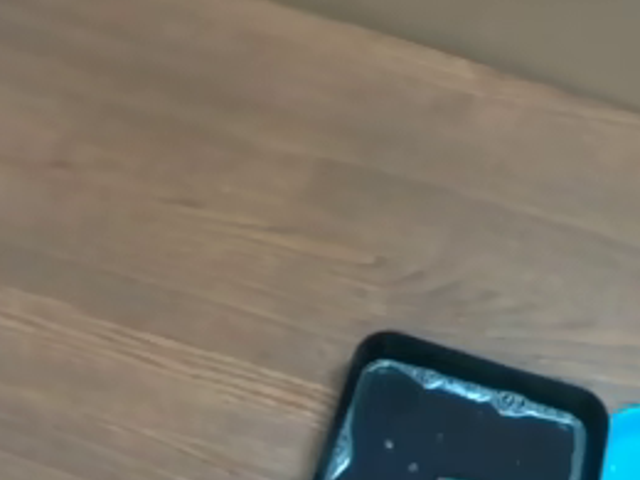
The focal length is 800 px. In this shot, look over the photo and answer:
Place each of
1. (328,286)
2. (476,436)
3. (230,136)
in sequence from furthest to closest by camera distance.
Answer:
1. (230,136)
2. (328,286)
3. (476,436)

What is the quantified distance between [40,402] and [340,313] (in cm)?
21.5

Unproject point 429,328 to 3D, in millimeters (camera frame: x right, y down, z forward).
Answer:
(85, 68, 613)

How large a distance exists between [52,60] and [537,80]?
438 mm

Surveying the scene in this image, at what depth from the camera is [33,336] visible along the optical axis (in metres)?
0.61

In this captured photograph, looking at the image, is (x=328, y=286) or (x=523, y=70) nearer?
(x=328, y=286)

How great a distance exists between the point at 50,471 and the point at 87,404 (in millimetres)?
49

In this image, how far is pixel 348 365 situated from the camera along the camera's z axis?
0.59m

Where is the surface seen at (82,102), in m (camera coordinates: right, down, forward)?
(-0.194, -0.114, 0.731)

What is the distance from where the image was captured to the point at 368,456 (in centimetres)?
54.8

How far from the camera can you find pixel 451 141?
2.369 ft

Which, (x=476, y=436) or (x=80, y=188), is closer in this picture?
(x=476, y=436)

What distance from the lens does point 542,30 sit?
73.5cm

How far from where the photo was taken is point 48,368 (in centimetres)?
59.1

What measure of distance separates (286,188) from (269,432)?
214 mm

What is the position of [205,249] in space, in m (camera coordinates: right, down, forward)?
(-0.086, 0.009, 0.650)

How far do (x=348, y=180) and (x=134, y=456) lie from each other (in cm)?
28.1

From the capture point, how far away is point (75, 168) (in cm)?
69.0

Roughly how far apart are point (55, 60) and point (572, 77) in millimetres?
467

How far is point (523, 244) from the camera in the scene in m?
0.66

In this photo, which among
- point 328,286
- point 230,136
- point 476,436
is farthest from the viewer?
point 230,136

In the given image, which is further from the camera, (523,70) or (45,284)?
(523,70)

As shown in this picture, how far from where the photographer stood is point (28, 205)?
670 mm
